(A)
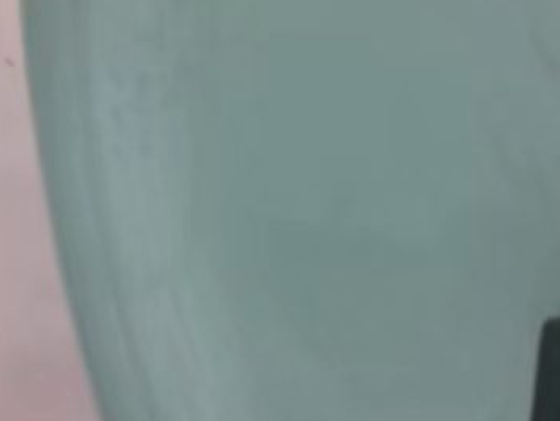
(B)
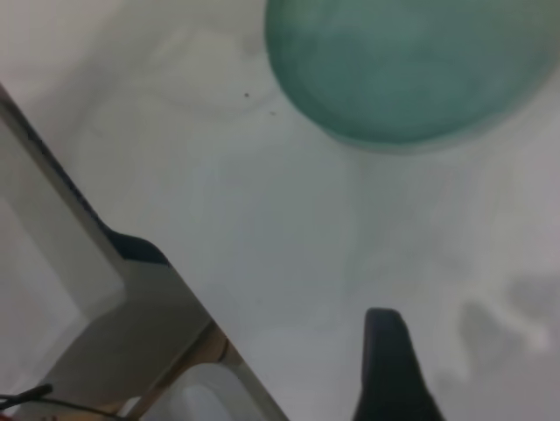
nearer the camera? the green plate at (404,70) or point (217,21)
green plate at (404,70)
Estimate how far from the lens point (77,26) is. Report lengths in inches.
19.8
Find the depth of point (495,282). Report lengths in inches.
12.4
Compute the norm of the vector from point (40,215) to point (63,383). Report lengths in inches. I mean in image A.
2.8
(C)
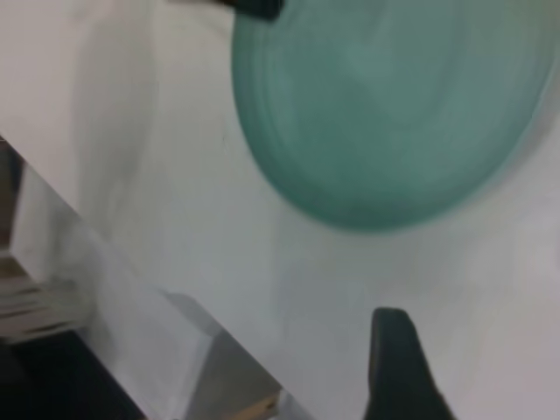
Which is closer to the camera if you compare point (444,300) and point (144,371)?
point (444,300)
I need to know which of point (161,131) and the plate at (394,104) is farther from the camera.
point (161,131)
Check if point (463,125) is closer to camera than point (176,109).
yes
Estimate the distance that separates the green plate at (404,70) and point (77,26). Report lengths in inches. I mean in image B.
12.4
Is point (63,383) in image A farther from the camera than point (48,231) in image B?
no
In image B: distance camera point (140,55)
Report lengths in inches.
18.2
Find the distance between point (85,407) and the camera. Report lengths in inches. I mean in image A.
14.7
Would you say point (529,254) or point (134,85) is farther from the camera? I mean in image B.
point (134,85)
